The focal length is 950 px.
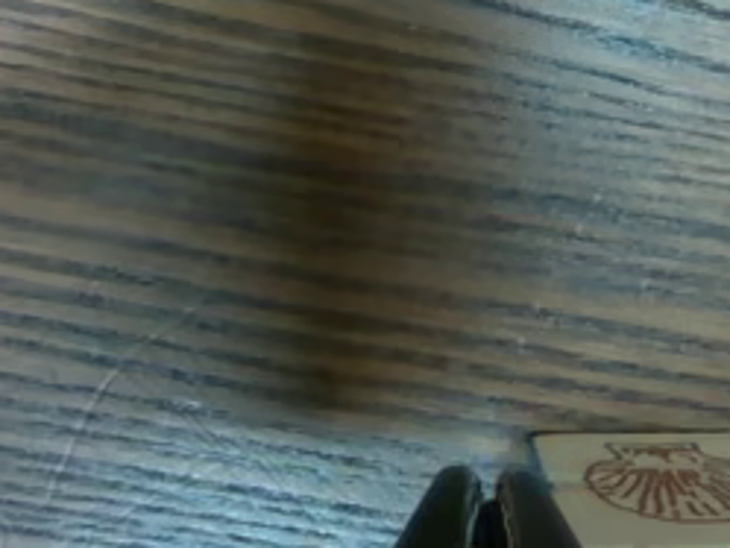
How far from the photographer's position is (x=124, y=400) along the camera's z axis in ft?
0.404

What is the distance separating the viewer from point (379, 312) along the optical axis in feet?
0.390

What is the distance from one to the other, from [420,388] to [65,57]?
0.190ft

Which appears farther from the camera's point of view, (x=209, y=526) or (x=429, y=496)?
(x=209, y=526)

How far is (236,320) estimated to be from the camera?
0.120 meters

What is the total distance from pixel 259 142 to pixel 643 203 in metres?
0.047

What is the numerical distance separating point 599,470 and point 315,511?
1.45 inches

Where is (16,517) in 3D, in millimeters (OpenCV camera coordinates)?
(-42, 30, 127)

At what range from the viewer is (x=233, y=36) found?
0.368 ft

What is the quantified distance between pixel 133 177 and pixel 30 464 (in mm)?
38

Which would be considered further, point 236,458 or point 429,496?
point 236,458

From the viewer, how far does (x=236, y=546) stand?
127mm

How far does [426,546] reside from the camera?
0.254 ft

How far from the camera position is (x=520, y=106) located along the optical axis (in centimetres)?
11.2

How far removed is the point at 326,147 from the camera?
0.115m

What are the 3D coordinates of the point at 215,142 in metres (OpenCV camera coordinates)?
(-0.017, -0.016, 0.115)

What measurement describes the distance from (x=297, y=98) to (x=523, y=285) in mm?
36

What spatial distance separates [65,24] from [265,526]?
0.066 metres

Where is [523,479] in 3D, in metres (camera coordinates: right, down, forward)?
(0.015, 0.019, 0.090)

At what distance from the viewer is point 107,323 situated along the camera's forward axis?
0.121 m
